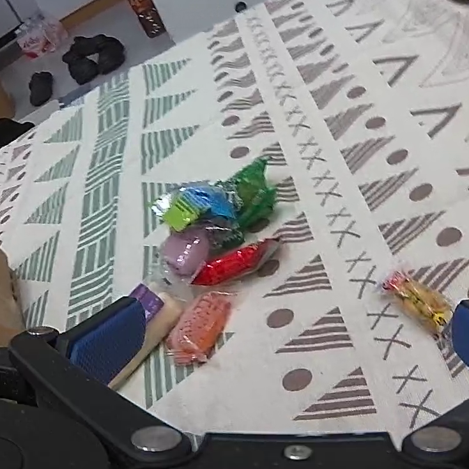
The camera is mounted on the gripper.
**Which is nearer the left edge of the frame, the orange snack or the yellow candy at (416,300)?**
The orange snack.

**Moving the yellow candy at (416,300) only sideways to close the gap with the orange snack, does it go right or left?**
Left.

